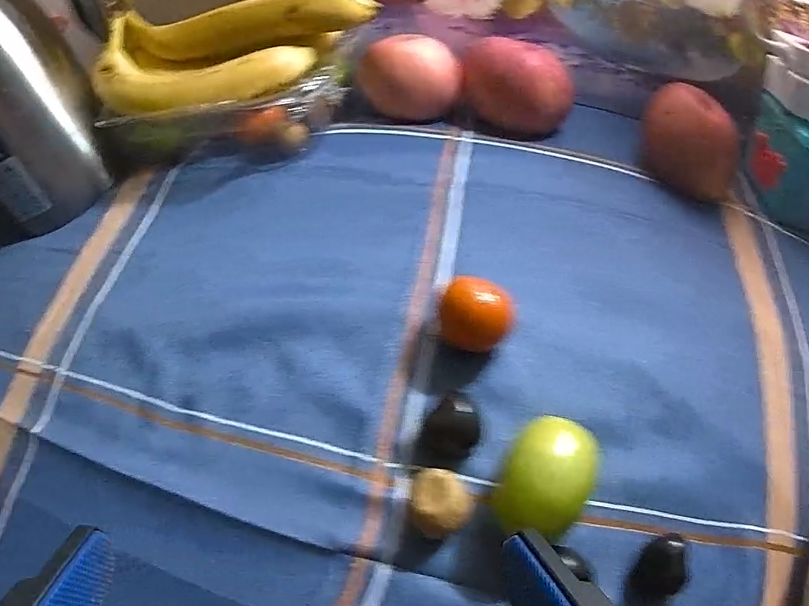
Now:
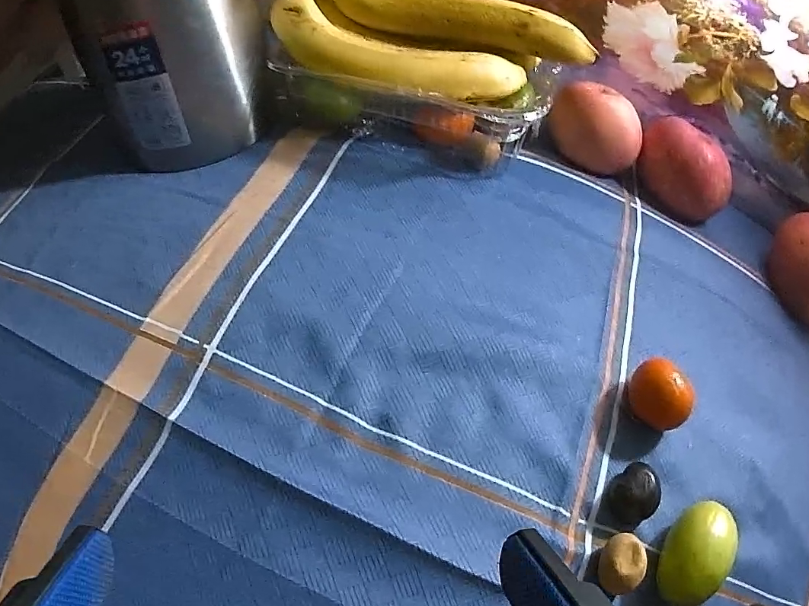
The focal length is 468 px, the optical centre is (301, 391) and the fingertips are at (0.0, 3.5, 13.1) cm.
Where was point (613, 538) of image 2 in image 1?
[417, 476]
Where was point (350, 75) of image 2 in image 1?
[154, 111]
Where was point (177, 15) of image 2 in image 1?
[7, 108]
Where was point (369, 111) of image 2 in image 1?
[190, 134]
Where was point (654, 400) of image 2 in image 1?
[457, 322]
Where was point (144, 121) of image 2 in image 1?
[13, 198]
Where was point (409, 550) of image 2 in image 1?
[208, 513]
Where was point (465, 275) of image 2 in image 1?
[267, 255]
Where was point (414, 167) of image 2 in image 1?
[232, 171]
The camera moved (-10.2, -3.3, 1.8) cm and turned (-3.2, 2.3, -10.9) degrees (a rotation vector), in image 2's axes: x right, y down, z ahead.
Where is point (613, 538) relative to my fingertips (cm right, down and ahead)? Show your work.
Same point in image 1: (417, 476)
Lens distortion: too large to triangulate
Depth ≈ 16.2 cm
Right of the camera ≈ 13.5 cm
Down from the camera ≈ 6.4 cm
Offset = (right, down, depth) - fingertips = (13.5, 6.4, 16.2) - (0.0, 3.5, 13.1) = (13.5, 2.9, 3.1) cm
Between the fingers? no
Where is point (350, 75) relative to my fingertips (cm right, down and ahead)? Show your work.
Same point in image 1: (154, 111)
Lens distortion: too large to triangulate
Depth ≈ 23.7 cm
Right of the camera ≈ 3.0 cm
Down from the camera ≈ -19.3 cm
Offset = (right, down, depth) - fingertips = (3.0, -19.3, 23.7) - (0.0, 3.5, 13.1) = (3.0, -22.8, 10.6) cm
Between the fingers? no
